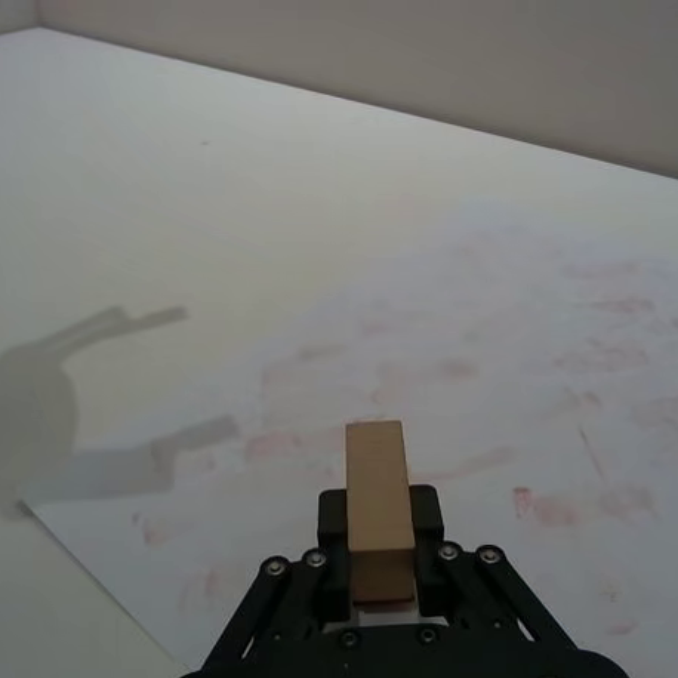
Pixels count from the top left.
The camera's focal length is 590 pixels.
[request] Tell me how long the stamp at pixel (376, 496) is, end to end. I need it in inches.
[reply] That's around 2.2 in.
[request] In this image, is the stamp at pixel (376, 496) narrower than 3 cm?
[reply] Yes.
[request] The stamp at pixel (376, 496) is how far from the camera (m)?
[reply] Estimated at 0.167 m.
